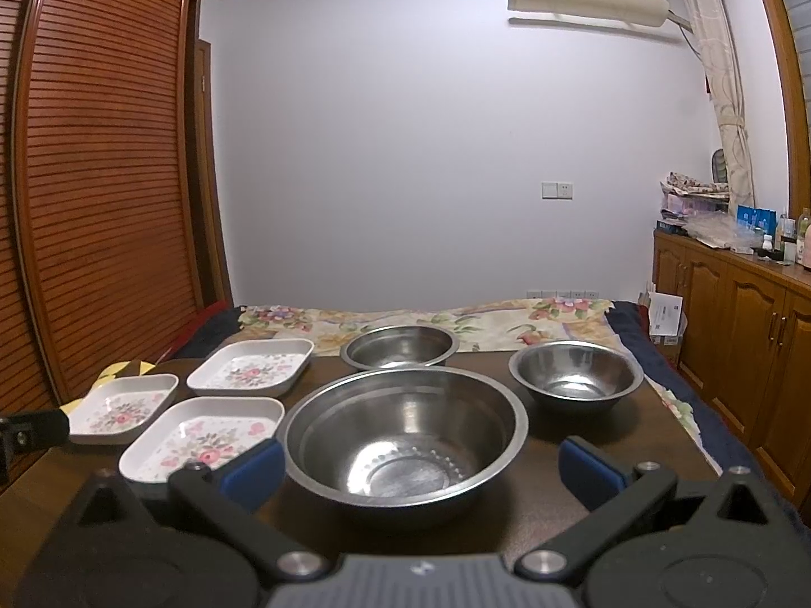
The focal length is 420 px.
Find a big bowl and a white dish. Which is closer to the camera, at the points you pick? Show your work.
Big bowl: at (398, 346), depth ~ 50.1 cm
White dish: at (117, 410), depth ~ 41.8 cm
Compare the depths: 41.8 < 50.1
Answer: white dish
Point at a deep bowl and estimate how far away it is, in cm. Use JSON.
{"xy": [401, 448], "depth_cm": 33.7}
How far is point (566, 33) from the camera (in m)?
1.69
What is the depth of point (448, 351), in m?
0.43
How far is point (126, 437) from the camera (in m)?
0.35
